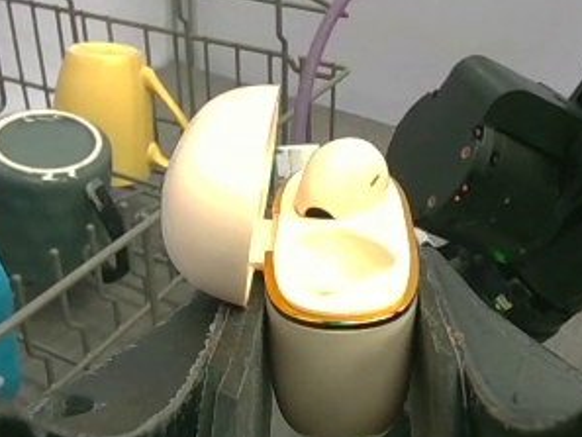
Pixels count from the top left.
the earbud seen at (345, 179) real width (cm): 1.3
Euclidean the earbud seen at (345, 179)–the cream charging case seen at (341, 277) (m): 0.016
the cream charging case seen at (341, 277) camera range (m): 0.107
